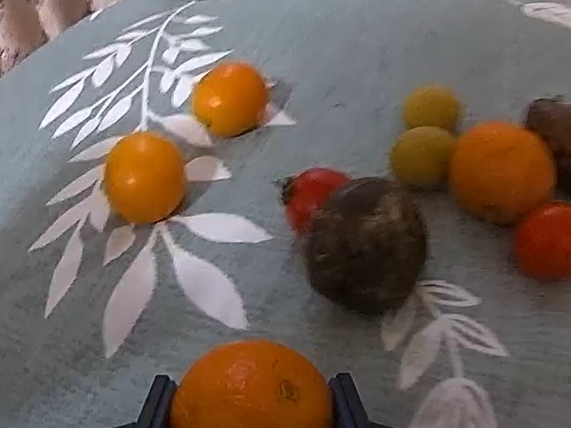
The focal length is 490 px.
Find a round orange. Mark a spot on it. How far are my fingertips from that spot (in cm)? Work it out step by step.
Where the fingertips would meet: at (257, 397), depth ≈ 12.9 cm
Round orange: at (250, 414), depth ≈ 9.9 cm
Ahead = object depth - fingertip depth = 9.9 - 12.9 = -3.0 cm
Right of the fingertips ≈ -0.2 cm
Down from the fingertips ≈ -0.5 cm
Distance = √(ahead² + right² + down²) = √((-3.0)² + (-0.2)² + (-0.5)²) = 3.0 cm
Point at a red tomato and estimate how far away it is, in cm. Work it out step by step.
Location: (303, 192)
Edge pixels: (285, 215), (327, 168)
Apparent size = √((327 - 285)² + (215 - 168)²) = 63 px
Actual size ≈ 2.3 cm
Distance from the camera = focal length × actual size / apparent size = 490 × 2.3 / 63 = 17.9 cm
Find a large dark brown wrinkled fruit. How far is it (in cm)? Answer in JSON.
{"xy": [366, 242], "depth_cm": 14.5}
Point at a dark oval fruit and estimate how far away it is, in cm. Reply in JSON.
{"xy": [561, 126], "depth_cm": 15.2}
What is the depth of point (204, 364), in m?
0.110
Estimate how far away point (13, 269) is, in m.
0.217
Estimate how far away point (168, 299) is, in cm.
18.4
